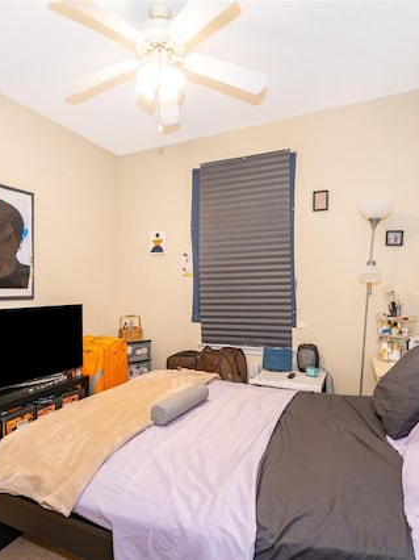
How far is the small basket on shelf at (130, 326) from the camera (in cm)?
392.0
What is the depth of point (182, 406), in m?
1.800
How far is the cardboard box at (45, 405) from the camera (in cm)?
269.9
